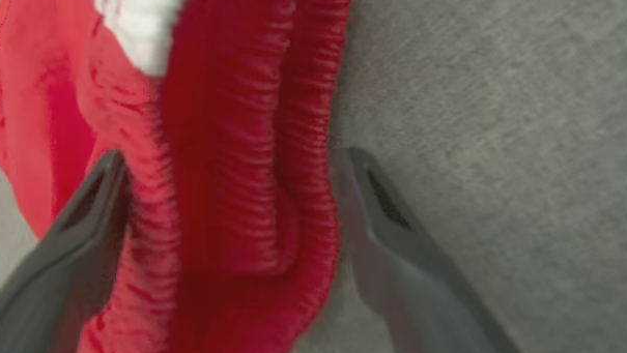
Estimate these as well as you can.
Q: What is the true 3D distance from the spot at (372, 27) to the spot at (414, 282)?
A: Approximately 5.6 cm
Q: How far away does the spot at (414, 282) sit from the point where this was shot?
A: Approximately 7.9 cm
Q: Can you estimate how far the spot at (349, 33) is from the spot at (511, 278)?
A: Approximately 5.8 cm
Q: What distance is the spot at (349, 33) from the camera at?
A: Approximately 11.5 cm
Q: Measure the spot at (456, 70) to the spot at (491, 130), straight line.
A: Approximately 1.3 cm
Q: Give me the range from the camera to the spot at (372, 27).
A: Approximately 11.1 cm
